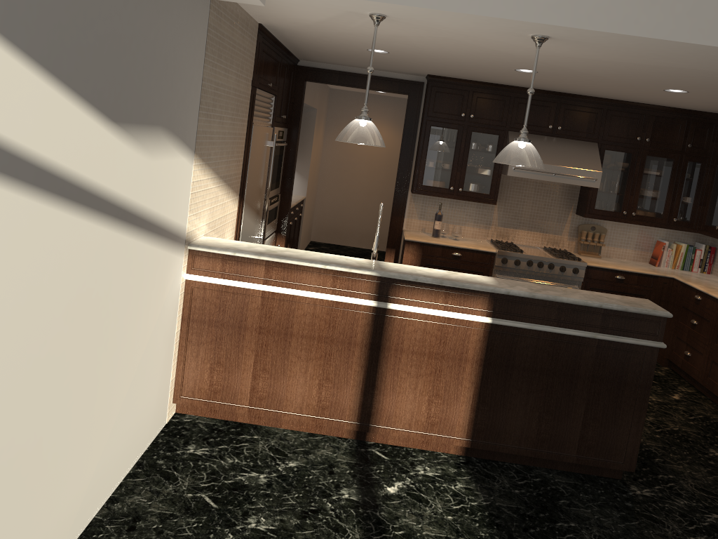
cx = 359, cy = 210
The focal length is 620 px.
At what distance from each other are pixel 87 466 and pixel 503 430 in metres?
2.31

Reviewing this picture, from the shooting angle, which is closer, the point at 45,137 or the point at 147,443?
the point at 45,137

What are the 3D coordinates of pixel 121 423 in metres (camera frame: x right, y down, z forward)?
(-1.14, 1.02, 2.98)

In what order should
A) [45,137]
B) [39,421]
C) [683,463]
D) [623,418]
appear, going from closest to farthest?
[45,137]
[39,421]
[623,418]
[683,463]

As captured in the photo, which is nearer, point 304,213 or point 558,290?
point 558,290

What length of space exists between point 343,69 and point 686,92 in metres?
3.37

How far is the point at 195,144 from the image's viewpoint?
3.52m

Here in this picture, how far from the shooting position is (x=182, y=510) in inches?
115

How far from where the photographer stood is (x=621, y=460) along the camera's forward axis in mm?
3716

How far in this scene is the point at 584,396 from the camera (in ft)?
12.1

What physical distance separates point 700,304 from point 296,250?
4.03m

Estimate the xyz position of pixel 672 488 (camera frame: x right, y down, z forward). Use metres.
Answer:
(1.92, 1.69, 3.78)

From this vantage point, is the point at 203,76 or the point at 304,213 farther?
the point at 304,213

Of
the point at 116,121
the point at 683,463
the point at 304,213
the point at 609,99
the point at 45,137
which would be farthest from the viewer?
the point at 304,213

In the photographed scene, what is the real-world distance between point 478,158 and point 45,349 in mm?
5076

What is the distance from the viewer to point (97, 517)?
9.17ft

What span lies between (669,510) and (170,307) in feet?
10.0

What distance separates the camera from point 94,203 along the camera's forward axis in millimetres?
2361

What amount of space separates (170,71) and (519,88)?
4.34m

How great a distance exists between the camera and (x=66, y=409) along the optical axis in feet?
7.79

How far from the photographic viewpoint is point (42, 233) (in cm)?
202

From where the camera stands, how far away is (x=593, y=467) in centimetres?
380

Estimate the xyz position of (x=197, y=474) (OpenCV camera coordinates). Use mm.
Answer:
(-846, 1376, 3241)
